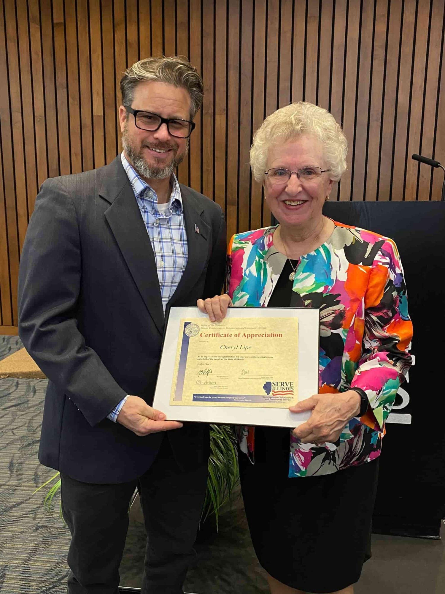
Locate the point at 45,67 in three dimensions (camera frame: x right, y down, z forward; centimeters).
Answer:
(-211, -273, 520)

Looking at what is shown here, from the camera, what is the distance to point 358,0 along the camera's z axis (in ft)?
14.9

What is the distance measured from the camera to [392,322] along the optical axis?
130 cm

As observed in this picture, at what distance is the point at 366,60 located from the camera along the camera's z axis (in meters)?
4.66

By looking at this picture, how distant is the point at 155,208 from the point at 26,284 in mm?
463

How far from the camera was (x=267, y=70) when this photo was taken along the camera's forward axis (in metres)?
4.84

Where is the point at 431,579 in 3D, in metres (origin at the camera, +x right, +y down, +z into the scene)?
(1.00, 1.35, 2.09)

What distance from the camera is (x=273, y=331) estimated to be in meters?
1.28

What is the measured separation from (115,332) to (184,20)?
4718mm

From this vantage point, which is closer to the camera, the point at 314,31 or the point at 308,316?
the point at 308,316

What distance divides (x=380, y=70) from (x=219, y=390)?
4655mm

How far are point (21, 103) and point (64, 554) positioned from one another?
511 cm

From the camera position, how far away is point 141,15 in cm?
489

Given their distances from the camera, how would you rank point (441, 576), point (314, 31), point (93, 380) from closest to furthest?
point (93, 380) → point (441, 576) → point (314, 31)

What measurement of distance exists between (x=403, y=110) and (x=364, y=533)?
4.51m

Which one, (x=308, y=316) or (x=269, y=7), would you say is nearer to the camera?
(x=308, y=316)

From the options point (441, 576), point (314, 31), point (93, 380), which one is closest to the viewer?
point (93, 380)

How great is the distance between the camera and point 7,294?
577cm

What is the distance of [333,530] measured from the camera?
56.2 inches

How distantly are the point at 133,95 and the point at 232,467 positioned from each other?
5.87 feet

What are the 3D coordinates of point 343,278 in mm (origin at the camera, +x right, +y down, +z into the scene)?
(364, -56, 1314)

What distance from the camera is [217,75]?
16.1 feet

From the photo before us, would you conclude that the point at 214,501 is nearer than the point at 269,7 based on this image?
Yes
